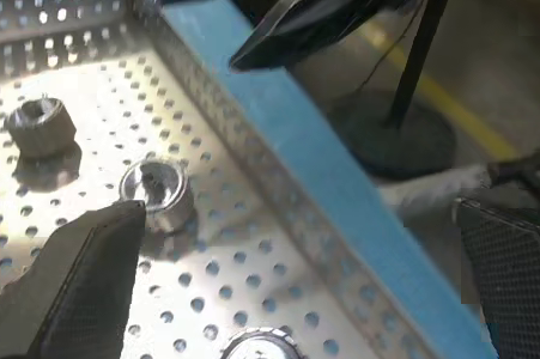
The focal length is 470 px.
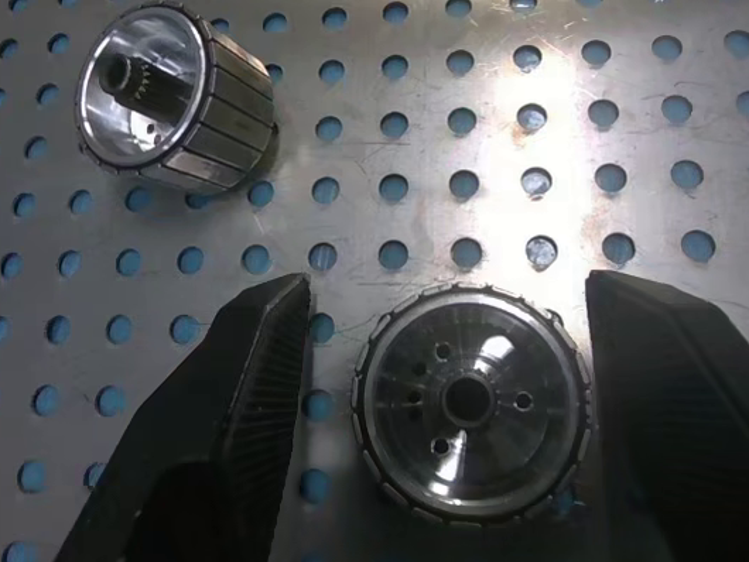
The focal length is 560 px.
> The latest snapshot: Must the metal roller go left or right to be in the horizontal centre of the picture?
Right.
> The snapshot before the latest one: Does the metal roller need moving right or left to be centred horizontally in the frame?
Right.
